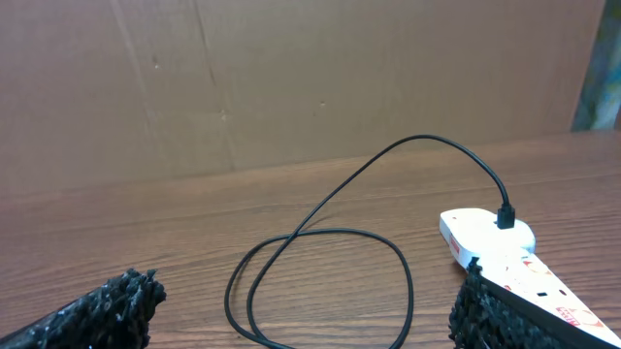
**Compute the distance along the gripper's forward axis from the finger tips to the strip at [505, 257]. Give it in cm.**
15.5cm

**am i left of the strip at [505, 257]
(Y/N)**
Y

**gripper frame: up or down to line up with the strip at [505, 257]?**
down

